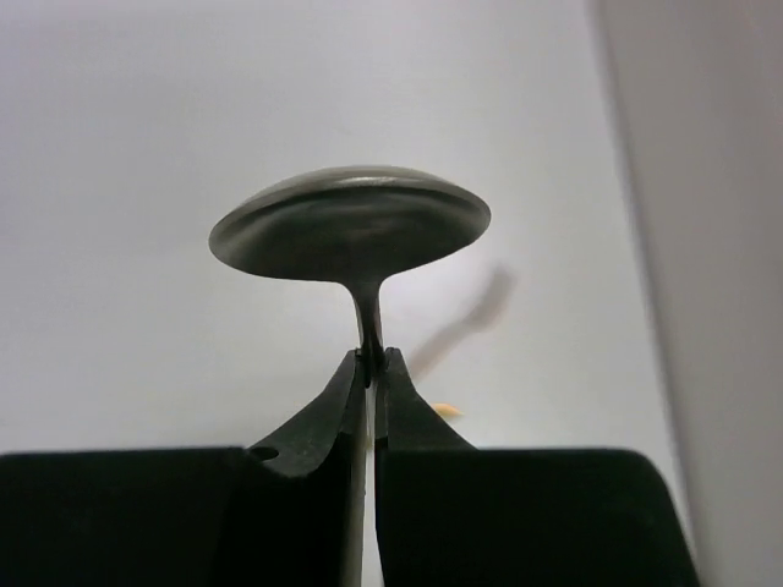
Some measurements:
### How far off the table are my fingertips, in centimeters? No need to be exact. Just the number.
26

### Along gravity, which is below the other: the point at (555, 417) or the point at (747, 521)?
point at (555, 417)

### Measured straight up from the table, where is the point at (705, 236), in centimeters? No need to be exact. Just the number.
6

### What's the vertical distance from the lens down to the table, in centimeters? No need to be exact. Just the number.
41

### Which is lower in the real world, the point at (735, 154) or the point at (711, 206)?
point at (711, 206)

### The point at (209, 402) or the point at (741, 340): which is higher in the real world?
point at (741, 340)

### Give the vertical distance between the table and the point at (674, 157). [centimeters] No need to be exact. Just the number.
5

